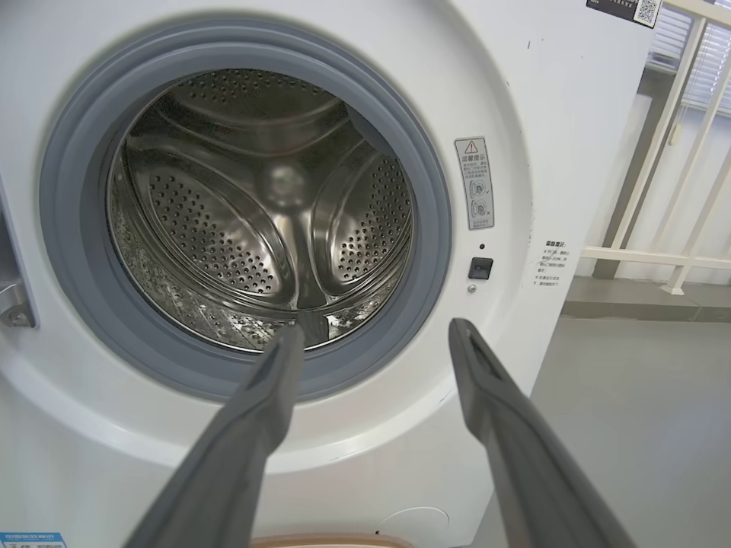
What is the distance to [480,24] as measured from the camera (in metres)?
0.24

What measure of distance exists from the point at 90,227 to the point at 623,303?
55.74 inches

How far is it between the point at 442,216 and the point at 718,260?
153.9 cm

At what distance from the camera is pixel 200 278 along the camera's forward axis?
59.6 cm

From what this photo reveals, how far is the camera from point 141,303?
357 millimetres

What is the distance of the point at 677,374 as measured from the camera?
3.097ft

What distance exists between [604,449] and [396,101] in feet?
2.56

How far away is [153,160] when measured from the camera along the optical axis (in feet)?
1.75

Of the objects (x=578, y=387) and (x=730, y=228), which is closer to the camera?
(x=578, y=387)

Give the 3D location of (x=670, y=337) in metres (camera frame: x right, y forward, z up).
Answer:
(0.983, 1.123, -0.207)

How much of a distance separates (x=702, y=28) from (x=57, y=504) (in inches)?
65.62

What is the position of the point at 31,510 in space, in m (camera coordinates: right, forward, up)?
(-0.317, 0.352, -0.225)

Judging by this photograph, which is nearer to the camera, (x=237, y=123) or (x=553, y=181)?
(x=553, y=181)

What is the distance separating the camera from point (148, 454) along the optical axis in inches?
13.62

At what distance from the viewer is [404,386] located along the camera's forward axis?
37.7cm

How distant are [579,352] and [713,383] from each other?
1.150 feet

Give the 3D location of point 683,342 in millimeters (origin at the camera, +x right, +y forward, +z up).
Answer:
(1011, 1102, -221)

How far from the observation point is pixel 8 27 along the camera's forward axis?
0.21 meters

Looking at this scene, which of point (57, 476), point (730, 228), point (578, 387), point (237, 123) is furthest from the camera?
point (730, 228)

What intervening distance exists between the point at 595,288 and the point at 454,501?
111.8cm

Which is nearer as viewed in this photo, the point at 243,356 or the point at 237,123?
the point at 243,356

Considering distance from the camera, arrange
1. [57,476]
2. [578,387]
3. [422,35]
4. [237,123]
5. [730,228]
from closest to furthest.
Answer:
[422,35] → [57,476] → [237,123] → [578,387] → [730,228]

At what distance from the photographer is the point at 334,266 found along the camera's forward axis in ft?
2.03
